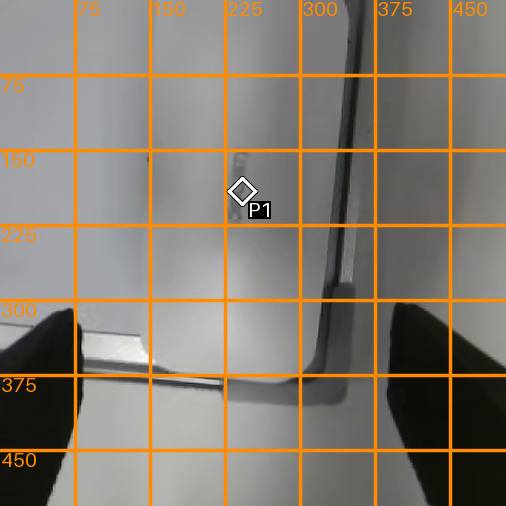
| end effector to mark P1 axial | 7.0 cm |
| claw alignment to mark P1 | 0.5 cm right / 1.2 cm up |
